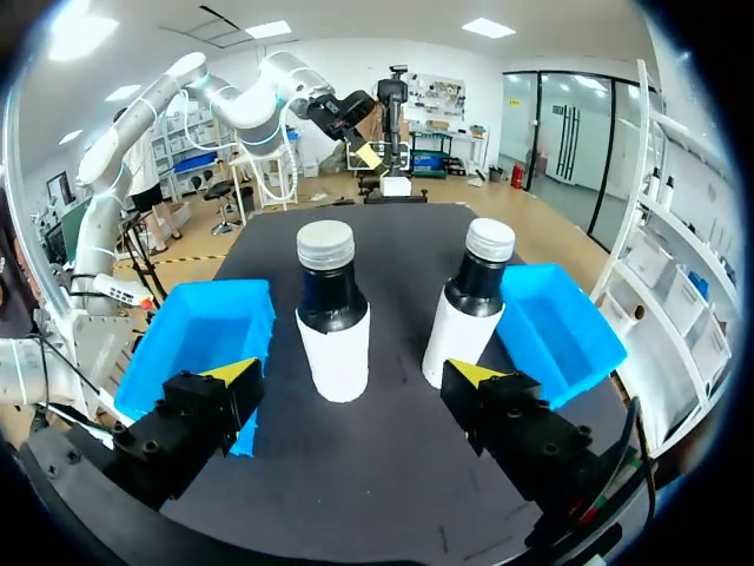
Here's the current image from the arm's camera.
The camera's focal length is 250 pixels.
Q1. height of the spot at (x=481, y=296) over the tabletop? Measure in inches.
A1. about 5.6 in

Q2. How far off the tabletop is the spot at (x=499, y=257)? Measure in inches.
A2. about 7.1 in

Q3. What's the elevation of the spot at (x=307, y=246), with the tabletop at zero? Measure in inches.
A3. about 7.6 in

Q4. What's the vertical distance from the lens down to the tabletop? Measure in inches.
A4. about 10.7 in

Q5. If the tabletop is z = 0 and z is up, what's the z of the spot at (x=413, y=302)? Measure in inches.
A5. about 0.0 in

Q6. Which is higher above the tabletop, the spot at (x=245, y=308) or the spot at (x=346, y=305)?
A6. the spot at (x=346, y=305)

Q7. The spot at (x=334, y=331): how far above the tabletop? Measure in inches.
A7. about 5.0 in

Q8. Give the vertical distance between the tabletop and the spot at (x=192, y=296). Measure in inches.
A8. about 2.2 in

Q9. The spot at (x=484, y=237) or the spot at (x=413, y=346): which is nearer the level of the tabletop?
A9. the spot at (x=413, y=346)

